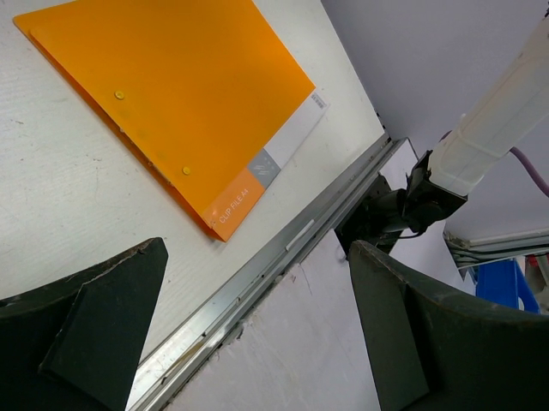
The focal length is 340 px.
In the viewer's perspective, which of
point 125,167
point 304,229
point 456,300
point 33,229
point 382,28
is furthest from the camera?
point 382,28

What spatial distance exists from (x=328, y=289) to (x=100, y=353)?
370 mm

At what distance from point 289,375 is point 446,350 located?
32.7 cm

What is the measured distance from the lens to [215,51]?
39.4cm

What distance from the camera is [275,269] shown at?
1.279 feet

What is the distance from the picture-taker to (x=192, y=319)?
11.89 inches

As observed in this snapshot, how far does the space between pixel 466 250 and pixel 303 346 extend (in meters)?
0.550

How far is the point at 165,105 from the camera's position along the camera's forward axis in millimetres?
324

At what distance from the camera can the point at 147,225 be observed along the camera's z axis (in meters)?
0.292

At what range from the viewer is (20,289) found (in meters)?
0.220

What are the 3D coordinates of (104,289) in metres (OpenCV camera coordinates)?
(-0.048, 0.024, 0.097)

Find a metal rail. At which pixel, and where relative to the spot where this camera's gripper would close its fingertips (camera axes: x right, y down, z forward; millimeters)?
(283, 248), offset (24, 31, 256)

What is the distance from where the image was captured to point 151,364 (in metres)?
0.268

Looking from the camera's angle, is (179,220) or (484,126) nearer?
(179,220)

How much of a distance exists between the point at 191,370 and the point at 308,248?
0.201 metres

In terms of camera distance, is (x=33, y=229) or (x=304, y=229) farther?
(x=304, y=229)

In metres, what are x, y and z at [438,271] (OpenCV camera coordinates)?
(0.357, 0.132, 0.700)

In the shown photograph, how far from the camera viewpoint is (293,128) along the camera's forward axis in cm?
44.9
